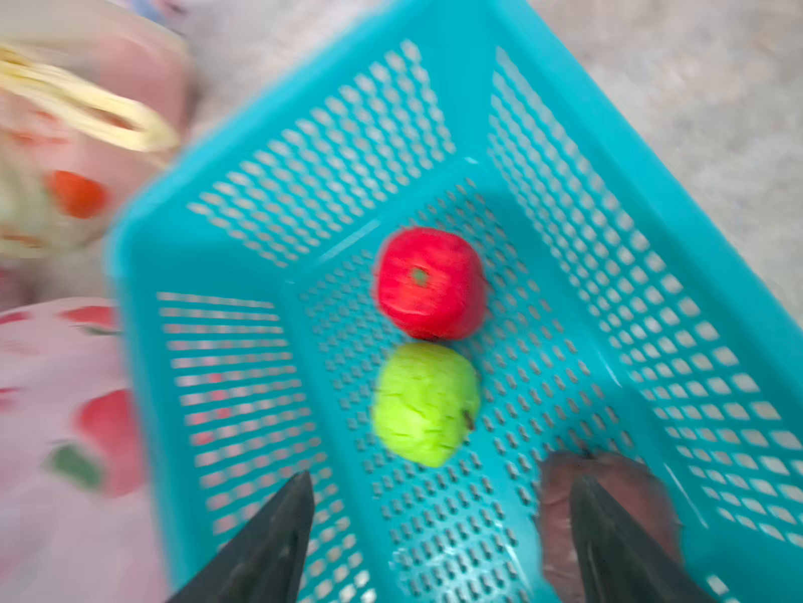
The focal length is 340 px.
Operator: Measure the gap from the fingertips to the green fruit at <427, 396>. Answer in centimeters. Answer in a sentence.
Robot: From the end effector fingertips to the green fruit at <427, 396> it is 9 centimeters.
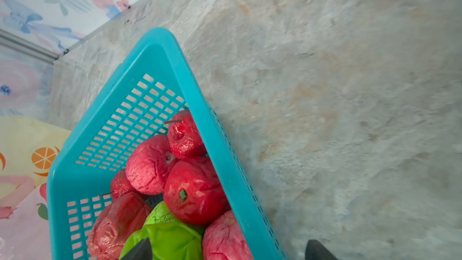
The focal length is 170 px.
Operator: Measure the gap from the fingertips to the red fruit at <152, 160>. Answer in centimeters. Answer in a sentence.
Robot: From the end effector fingertips to the red fruit at <152, 160> it is 14 centimeters.
